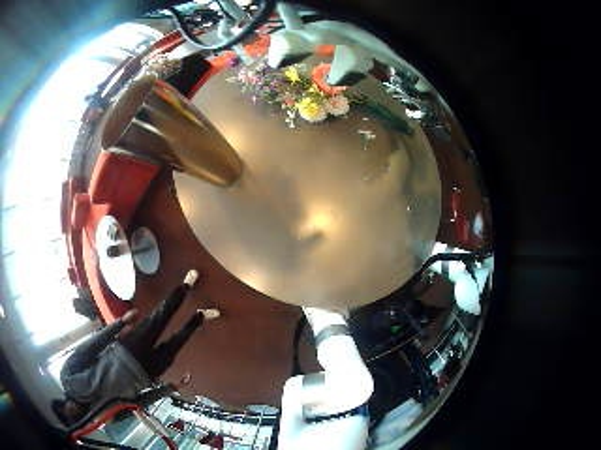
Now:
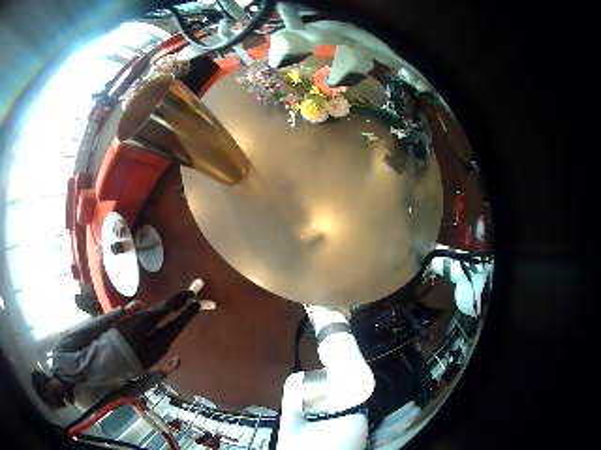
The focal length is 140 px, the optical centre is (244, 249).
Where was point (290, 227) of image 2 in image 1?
[286, 228]
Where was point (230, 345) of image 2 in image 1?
[229, 346]
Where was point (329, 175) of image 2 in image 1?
[326, 174]
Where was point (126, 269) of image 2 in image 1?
[123, 272]
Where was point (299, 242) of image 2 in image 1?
[296, 243]
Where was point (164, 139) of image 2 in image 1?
[150, 143]
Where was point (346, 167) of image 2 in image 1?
[343, 166]
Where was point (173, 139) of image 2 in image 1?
[160, 143]
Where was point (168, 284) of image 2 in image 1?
[165, 286]
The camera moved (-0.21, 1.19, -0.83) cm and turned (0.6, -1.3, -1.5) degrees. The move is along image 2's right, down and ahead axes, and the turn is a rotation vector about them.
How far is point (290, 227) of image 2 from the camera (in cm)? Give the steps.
Same point in image 1: (286, 228)
Lens distortion: small
Without the rotation = (286, 228) rotated by (-0.6, 1.3, 1.5) degrees = (290, 231)
Disparity in y = 231 - 227 = 4 px, too small to triangulate
Estimated depth: about 32.7 cm
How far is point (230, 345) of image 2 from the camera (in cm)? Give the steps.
Same point in image 1: (229, 346)
Lens distortion: too large to triangulate
Estimated depth: about 150.0 cm
